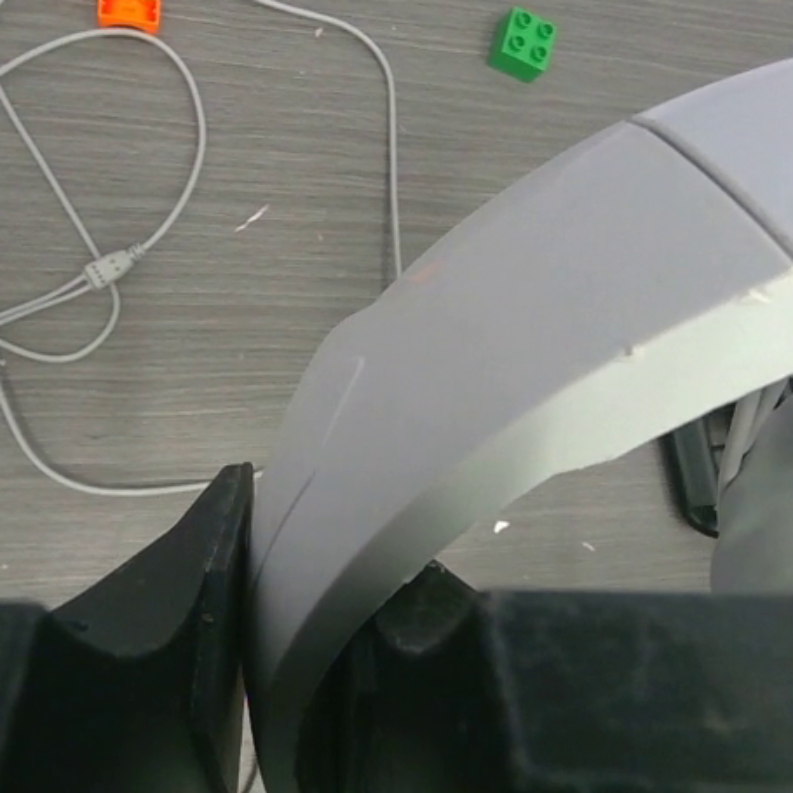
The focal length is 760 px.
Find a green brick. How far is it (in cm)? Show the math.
Location: (523, 33)
Endpoints: (497, 33), (549, 57)
Size in pixels = √((549 - 497)² + (57 - 33)²) = 57 px
Real size ≈ 3.7 cm
Depth = focal length × real size / size in pixels = 760 × 3.7 / 57 = 49.3 cm
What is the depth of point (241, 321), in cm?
43.4
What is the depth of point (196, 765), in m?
0.07
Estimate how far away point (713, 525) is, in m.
0.49
